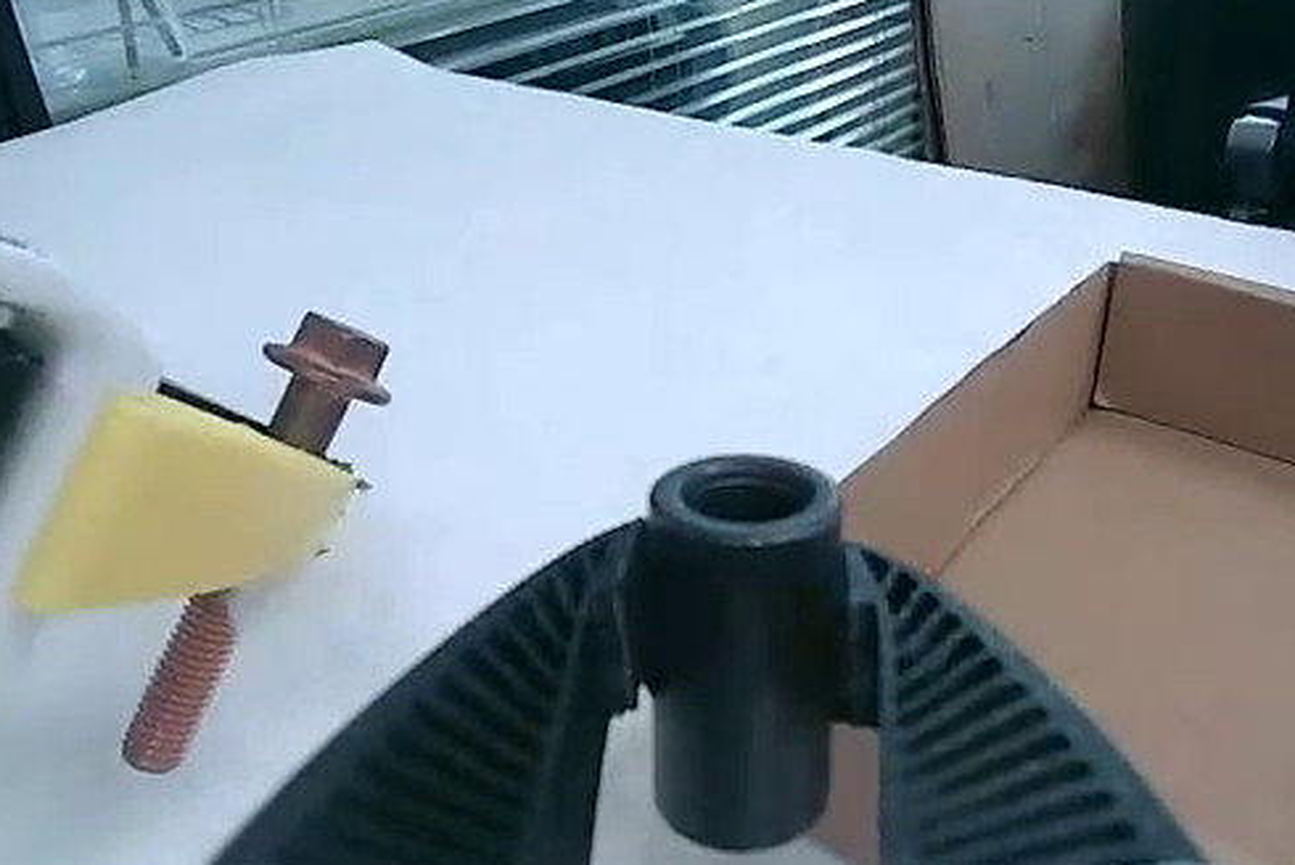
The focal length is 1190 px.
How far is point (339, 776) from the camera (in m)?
0.091
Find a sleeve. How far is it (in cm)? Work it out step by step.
Position in the image: (743, 649)
Opposite edges: (745, 456), (745, 850)
Size in the image = 850 - 456 = 394 px
Real size ~ 4.2 cm
Depth = focal length * real size / size in the image = 1190 * 4.2 / 394 = 12.7 cm
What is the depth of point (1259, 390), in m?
0.271
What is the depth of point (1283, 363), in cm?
26.5
